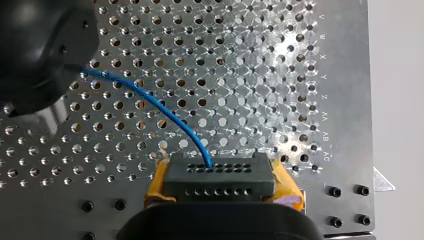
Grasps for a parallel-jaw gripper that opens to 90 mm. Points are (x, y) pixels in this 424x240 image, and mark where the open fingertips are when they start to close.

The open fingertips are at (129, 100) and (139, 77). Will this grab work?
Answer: Yes

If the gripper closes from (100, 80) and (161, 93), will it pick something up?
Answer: No

